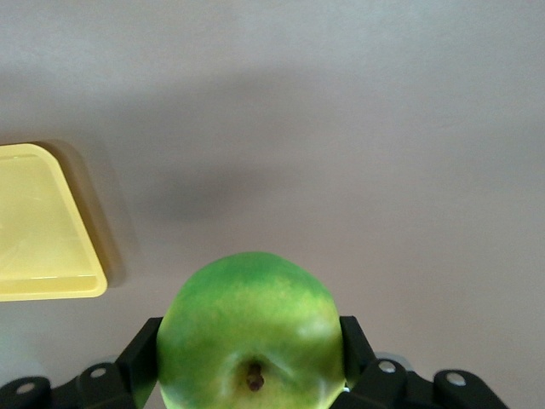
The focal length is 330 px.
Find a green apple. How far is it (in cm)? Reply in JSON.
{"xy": [250, 336], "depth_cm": 12.0}
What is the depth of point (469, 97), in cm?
39.6
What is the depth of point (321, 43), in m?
0.382
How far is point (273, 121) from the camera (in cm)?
42.6
